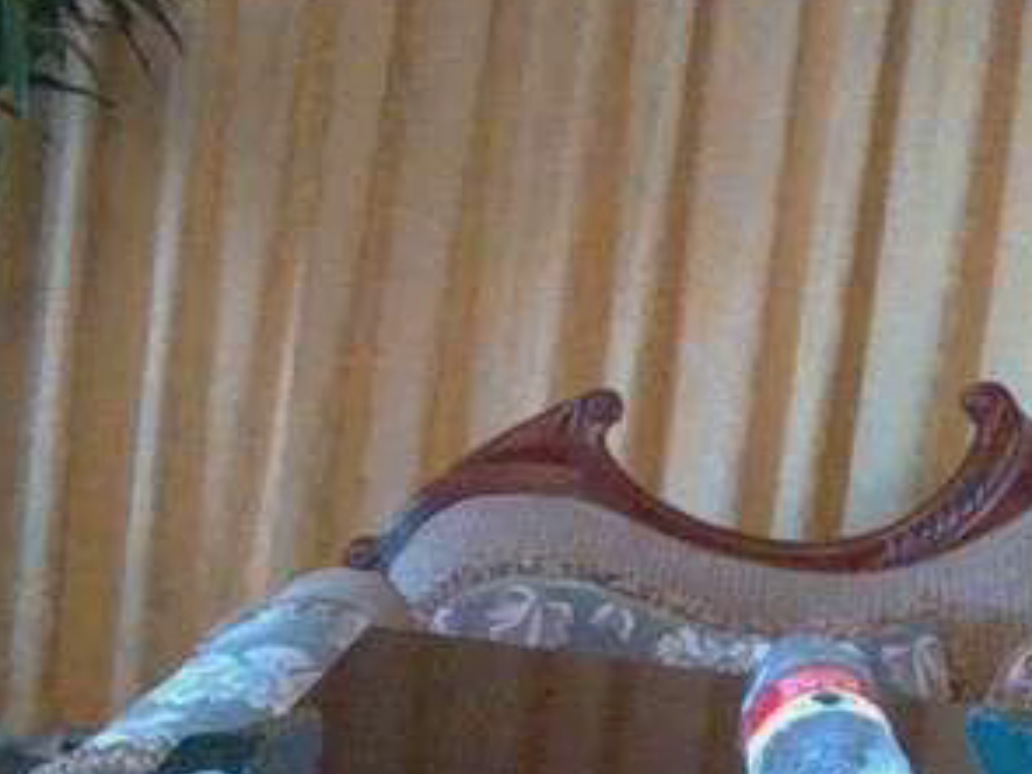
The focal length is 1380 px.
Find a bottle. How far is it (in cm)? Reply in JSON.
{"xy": [827, 768], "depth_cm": 55.1}
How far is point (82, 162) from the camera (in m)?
2.54
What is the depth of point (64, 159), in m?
2.54
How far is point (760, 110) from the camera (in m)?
2.49
